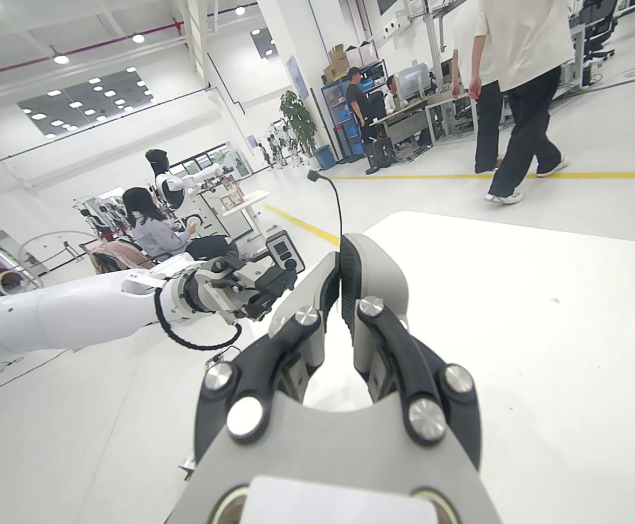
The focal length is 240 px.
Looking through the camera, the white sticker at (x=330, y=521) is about 0.046 m away.
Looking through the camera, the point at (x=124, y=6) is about 4.197 m away.
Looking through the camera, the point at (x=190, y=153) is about 5.632 m away.
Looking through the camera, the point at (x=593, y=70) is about 2.923 m away.
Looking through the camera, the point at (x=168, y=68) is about 5.235 m away.
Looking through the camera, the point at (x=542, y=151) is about 1.675 m away.
